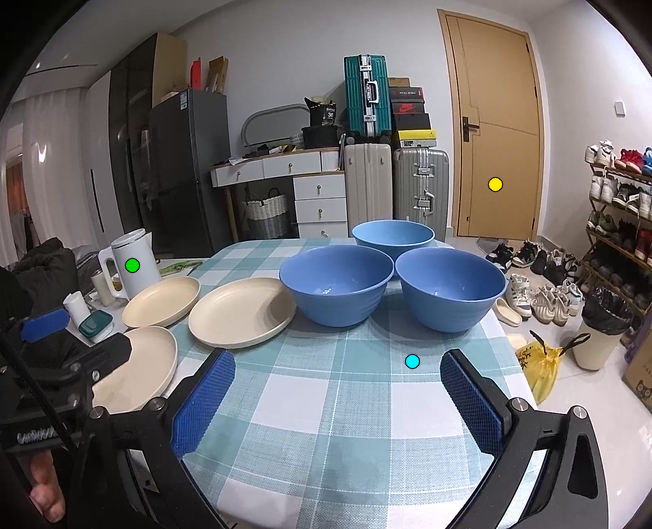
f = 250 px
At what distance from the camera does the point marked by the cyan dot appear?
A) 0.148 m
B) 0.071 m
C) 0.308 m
C)
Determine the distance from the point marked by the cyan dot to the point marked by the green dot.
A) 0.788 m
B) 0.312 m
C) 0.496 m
A)
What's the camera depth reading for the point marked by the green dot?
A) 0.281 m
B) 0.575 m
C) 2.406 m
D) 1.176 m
B)
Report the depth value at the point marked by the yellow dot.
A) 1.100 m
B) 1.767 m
B)
